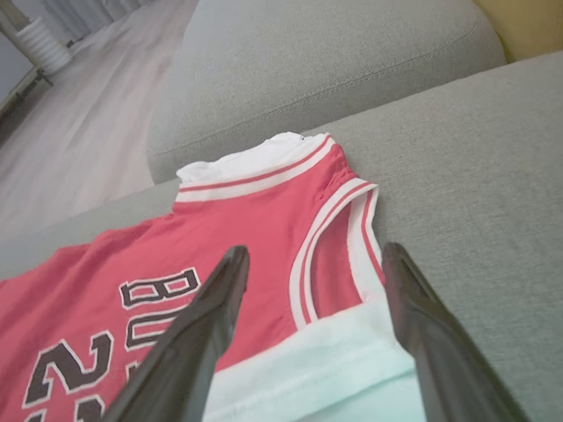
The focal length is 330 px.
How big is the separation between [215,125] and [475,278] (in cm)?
41.9

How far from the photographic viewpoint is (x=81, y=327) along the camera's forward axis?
10.41 inches

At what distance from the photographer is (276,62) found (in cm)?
49.8

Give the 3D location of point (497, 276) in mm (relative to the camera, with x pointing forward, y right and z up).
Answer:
(169, 118, -36)

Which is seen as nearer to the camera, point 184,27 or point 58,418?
point 58,418

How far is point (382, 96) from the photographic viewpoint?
17.22 inches

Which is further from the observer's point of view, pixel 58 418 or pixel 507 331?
pixel 58 418

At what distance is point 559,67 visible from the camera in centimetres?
26.5

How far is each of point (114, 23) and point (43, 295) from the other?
11.928 feet

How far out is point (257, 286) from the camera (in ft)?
0.727

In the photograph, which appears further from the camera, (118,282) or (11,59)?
(11,59)

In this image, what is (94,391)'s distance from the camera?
22.5cm

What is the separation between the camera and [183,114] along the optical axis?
0.536 meters

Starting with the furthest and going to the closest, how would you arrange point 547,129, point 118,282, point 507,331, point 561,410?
point 118,282 → point 547,129 → point 507,331 → point 561,410

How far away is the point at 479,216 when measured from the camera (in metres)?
0.196

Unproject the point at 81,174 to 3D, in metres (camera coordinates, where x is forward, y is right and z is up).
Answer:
(1.443, -0.820, 0.150)

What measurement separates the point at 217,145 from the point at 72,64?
3.029m

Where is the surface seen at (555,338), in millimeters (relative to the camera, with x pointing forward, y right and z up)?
(142, 130, -60)

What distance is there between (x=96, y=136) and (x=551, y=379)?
72.35 inches

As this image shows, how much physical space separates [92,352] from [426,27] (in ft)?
1.663

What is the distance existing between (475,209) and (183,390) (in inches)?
7.83

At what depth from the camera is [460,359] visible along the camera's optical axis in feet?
0.207

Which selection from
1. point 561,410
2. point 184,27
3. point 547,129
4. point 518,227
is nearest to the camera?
point 561,410
